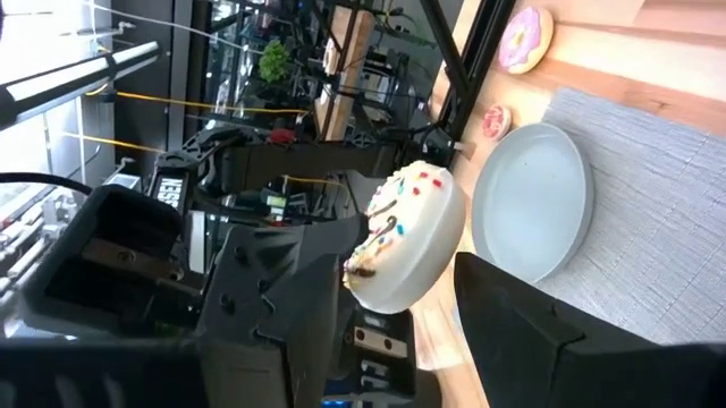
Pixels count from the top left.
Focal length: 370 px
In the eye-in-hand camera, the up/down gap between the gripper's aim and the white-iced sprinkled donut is 2 cm up.
